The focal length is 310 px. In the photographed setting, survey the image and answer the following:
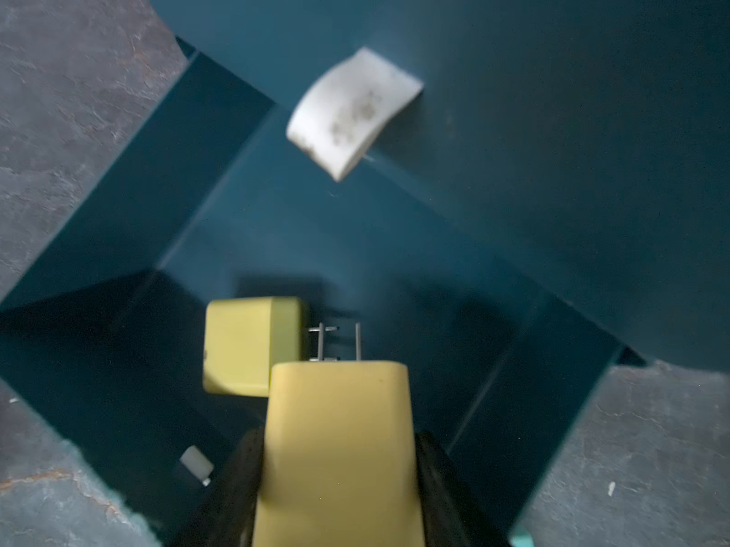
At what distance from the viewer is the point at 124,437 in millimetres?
105

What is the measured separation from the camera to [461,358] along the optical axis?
159mm

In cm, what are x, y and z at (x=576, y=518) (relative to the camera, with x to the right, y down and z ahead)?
(14.0, 15.3, 22.0)

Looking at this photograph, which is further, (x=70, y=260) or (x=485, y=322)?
(x=485, y=322)

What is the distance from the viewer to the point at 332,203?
0.557 ft

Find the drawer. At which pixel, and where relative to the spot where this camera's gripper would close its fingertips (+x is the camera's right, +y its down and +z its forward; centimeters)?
(336, 237), offset (-0.8, -6.9, 7.2)

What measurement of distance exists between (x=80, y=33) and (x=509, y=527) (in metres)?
0.479

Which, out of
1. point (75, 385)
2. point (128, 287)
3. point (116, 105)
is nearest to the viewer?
point (75, 385)

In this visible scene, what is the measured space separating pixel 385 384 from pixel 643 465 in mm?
251

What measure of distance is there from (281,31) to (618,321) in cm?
10.5

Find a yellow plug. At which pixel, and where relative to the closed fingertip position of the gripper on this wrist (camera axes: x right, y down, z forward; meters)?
(336,416), offset (0.000, -0.015, -0.014)

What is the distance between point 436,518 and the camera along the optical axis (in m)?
0.071

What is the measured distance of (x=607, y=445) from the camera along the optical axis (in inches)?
9.05

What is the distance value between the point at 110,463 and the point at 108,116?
0.303 metres

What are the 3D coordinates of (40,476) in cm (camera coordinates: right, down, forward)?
(-24.1, 14.1, 20.5)

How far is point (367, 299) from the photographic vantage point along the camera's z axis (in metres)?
0.163

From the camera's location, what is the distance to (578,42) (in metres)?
0.041

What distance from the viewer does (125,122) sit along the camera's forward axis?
0.863 feet

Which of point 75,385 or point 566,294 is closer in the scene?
point 566,294
